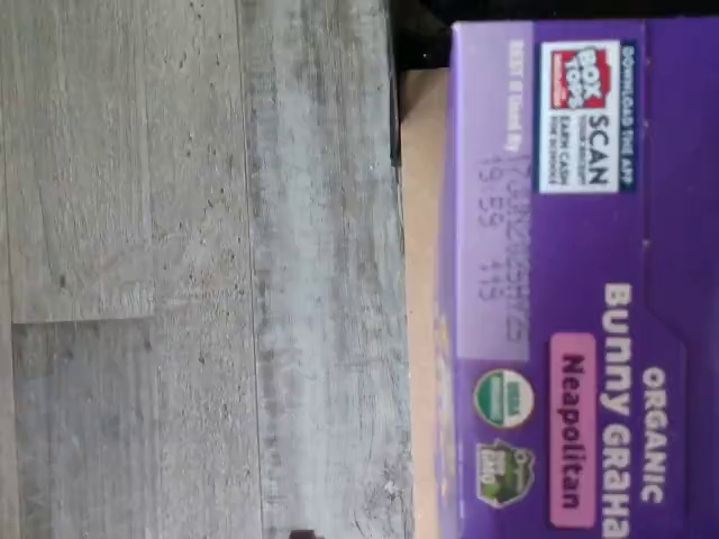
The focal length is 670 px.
### Let me know the depth of the point at x=148, y=473.
(A) 20.1cm
(B) 10.2cm
(C) 39.3cm
C

### How much distance separates the camera from the purple box at x=584, y=338?
(A) 11.1cm
(B) 6.6cm
A

### How far from the camera would you say the point at x=173, y=481 is?
(A) 135.0cm
(B) 250.5cm
(C) 39.2cm
(D) 72.8cm
C

### What's the z-distance of the point at x=574, y=472 from the camera?
(A) 7.2cm
(B) 17.2cm
(C) 11.1cm
C

### what depth is the point at x=128, y=80 at
(A) 84.5cm
(B) 57.9cm
(C) 27.1cm
(D) 39.6cm
D

### Checking: how far is the point at x=354, y=288 from my camera right now?
(A) 10.5cm
(B) 39.0cm
(C) 20.3cm
(D) 5.5cm
B

